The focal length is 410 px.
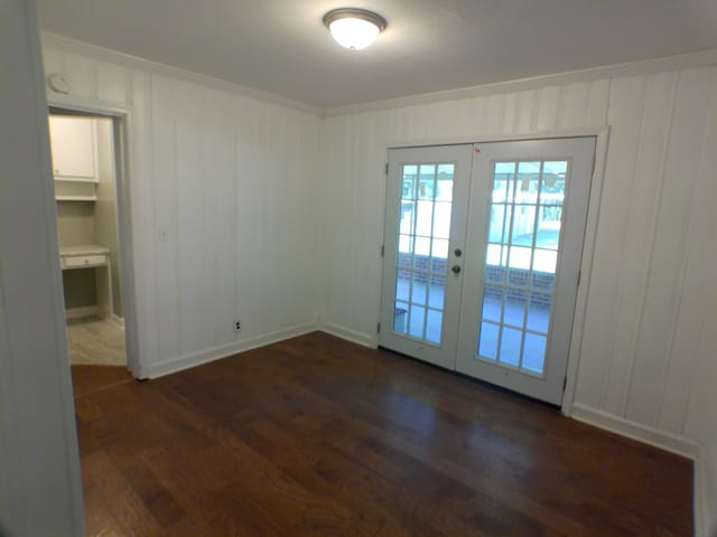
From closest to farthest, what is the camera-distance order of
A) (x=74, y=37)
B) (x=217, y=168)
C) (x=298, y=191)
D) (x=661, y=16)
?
1. (x=661, y=16)
2. (x=74, y=37)
3. (x=217, y=168)
4. (x=298, y=191)

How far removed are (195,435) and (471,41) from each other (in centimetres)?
297

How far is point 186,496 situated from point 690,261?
3.23m

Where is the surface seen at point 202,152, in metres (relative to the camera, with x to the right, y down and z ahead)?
(-1.33, -0.99, 3.47)

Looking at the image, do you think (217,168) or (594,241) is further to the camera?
(217,168)

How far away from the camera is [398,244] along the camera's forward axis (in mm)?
3984

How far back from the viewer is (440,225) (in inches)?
144

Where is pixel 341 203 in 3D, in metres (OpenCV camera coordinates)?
(-0.19, -0.71, 4.39)

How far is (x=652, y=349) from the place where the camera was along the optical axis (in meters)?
2.71

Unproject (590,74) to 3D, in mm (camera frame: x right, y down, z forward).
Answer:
(1573, -1316, 2760)

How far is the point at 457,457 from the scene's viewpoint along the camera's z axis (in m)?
2.52

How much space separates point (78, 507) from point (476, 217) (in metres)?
3.11

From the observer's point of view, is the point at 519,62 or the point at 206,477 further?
the point at 519,62

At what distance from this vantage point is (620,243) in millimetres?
2775

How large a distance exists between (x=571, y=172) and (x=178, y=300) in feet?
10.7

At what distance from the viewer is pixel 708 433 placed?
244cm

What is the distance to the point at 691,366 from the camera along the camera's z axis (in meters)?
2.59

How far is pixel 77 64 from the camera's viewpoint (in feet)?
9.01

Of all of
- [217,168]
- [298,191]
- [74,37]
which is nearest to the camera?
[74,37]

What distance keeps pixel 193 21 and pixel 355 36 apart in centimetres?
93

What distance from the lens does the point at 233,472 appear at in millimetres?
2291

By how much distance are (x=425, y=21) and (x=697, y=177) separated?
190 cm

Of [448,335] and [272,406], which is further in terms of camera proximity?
[448,335]
